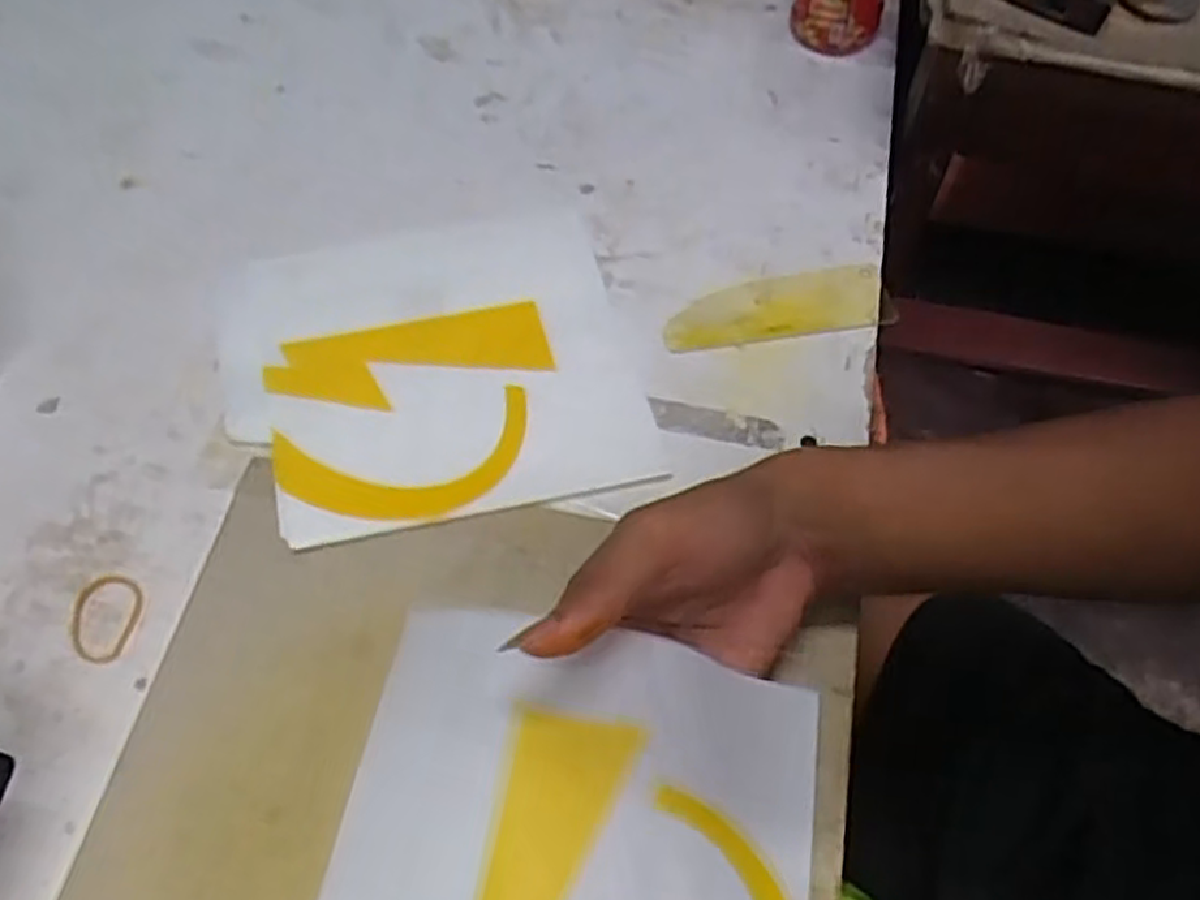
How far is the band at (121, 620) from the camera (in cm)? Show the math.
Edges: (107, 574), (106, 664)
Real size ≈ 3.8 cm
Size in pixels = √((107 - 106)² + (664 - 574)²) = 90 px
Focal length ≈ 940 px
Distance = focal length × real size / size in pixels = 940 × 3.8 / 90 = 39.7 cm
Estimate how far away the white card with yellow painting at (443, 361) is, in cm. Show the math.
Edges: (224, 421), (624, 341)
Real size ≈ 19.7 cm
Size in pixels = √((624 - 224)² + (421 - 341)²) = 408 px
Distance = focal length × real size / size in pixels = 940 × 19.7 / 408 = 45.4 cm
